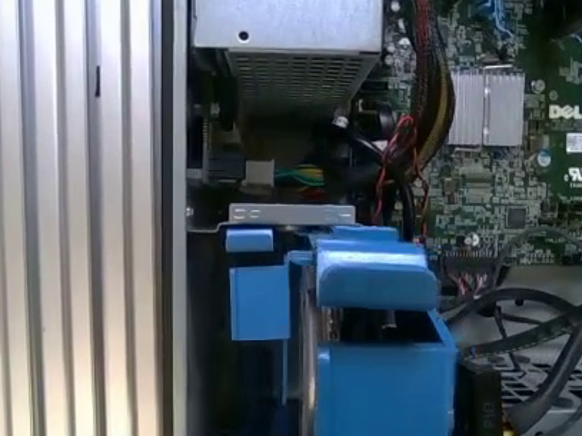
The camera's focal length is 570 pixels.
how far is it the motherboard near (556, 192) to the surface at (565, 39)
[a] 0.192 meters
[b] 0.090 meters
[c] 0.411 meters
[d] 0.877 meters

b

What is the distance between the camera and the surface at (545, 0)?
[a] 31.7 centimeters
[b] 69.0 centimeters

a

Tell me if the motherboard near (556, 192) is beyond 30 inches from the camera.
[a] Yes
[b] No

b

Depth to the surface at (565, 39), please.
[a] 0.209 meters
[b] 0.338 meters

b

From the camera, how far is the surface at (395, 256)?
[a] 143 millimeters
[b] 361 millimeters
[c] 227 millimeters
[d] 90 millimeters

d

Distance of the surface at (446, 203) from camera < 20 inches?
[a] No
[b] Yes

b

